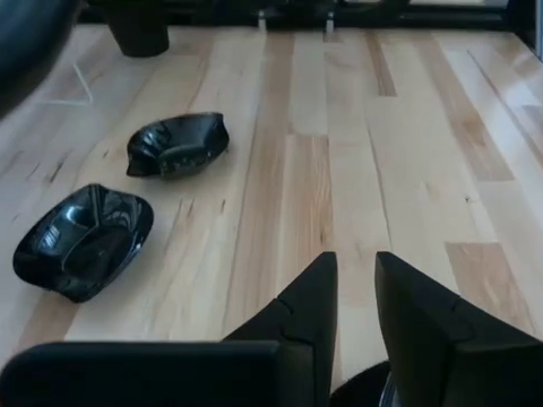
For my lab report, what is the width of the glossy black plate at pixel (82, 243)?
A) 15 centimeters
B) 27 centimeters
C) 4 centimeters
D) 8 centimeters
D)
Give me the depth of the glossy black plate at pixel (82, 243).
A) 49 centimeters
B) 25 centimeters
B)
